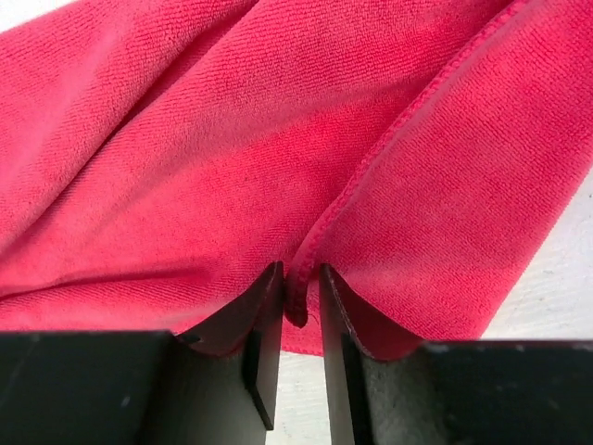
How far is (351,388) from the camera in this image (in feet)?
0.23

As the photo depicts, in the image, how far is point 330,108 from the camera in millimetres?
137

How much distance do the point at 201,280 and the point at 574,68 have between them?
166 millimetres

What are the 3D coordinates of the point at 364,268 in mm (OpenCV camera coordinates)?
(27, 18, 160)

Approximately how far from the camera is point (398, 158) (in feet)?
0.46

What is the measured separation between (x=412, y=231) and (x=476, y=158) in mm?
37

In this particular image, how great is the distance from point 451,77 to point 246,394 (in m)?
0.12

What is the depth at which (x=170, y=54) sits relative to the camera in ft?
0.40

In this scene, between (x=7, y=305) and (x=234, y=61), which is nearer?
(x=234, y=61)

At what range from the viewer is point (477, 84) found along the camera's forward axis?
125 mm

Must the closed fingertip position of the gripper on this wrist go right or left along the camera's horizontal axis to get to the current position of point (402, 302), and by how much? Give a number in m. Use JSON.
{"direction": "right", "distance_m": 0.045}

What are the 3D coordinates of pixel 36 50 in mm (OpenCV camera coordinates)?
(-100, -67, 135)

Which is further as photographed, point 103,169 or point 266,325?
point 103,169

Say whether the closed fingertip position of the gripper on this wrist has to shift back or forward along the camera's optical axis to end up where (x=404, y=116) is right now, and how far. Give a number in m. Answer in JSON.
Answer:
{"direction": "back", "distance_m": 0.019}

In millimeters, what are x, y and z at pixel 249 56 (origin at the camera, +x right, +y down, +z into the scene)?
(-17, -55, 116)

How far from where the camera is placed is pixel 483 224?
0.14m

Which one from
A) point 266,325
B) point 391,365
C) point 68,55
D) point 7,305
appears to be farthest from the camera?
point 7,305

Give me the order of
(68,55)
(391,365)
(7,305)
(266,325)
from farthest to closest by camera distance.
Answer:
(7,305) > (68,55) > (266,325) > (391,365)

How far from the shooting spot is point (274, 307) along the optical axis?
0.421 ft

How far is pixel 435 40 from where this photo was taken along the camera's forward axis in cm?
11.9

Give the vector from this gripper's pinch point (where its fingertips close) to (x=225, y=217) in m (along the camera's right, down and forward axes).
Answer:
(-0.034, -0.023, 0.014)

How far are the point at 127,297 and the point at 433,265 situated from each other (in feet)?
0.46

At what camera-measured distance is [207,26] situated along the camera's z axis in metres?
0.12

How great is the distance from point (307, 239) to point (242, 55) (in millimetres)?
72

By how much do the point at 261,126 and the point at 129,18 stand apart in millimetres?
55

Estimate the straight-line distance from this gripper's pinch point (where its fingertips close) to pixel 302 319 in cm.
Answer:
2.7
